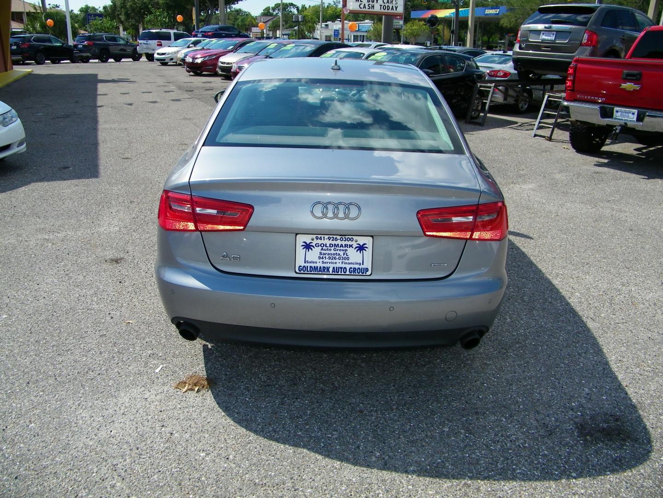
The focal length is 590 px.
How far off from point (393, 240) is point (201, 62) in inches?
897

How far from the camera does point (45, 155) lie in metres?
9.05

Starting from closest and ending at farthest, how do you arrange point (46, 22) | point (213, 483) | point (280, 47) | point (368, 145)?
point (213, 483) < point (368, 145) < point (280, 47) < point (46, 22)

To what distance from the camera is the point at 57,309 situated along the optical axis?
4156 millimetres

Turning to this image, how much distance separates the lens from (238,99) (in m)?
3.74

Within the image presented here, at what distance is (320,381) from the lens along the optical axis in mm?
3400

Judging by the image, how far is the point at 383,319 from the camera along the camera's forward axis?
2.82m

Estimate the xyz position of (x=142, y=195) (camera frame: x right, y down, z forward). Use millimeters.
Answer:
(-2250, -632, 6988)

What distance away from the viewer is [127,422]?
117 inches

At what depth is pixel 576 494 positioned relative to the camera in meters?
2.58

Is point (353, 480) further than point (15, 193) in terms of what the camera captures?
No

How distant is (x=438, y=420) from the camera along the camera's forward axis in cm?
306

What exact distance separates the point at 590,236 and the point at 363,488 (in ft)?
14.4

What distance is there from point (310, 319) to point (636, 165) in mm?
8541

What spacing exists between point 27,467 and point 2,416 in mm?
496

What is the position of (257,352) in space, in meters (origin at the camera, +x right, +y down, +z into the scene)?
(-0.46, 0.65, 3.68)

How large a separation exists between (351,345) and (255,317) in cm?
49

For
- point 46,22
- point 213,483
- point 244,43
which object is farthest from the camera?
point 46,22

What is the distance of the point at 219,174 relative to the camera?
289 cm

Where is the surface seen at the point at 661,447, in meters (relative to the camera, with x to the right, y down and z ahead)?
(1.62, 0.97, 2.88)

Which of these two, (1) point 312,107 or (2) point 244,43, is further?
(2) point 244,43

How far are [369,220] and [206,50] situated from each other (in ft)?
79.0

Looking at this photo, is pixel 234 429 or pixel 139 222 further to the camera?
pixel 139 222
